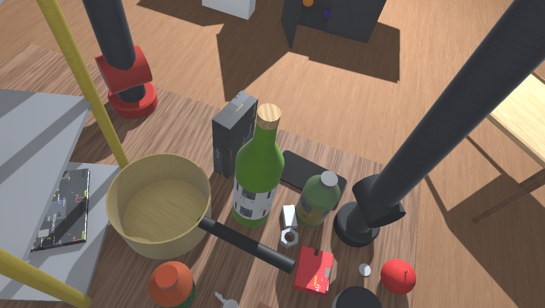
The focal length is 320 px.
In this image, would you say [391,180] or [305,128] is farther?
[305,128]

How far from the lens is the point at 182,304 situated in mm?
482

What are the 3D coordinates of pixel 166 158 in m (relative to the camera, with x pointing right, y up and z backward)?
(-0.198, -0.009, -0.604)

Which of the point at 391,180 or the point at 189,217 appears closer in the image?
the point at 391,180

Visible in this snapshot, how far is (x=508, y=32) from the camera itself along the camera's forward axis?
10.55 inches

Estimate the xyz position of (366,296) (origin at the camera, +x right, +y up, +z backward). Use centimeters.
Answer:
(16.1, -24.6, -55.7)

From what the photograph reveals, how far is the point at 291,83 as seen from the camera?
1.831 m

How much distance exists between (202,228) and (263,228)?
0.146m

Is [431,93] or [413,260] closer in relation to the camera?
[413,260]

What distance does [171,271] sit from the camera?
1.455 ft

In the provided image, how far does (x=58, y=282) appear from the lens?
0.423 metres

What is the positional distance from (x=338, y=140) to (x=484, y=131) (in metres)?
0.873

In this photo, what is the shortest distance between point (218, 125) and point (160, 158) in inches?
5.32

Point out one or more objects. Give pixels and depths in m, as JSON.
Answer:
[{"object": "box", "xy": [313, 271], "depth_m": 0.573}, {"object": "coin", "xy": [364, 269], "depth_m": 0.616}, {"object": "bottle", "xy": [258, 170], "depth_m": 0.470}]

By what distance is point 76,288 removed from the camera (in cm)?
53.0

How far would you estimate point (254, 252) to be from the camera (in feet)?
1.636

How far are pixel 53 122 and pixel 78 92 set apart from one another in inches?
13.70

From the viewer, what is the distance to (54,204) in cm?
58.9
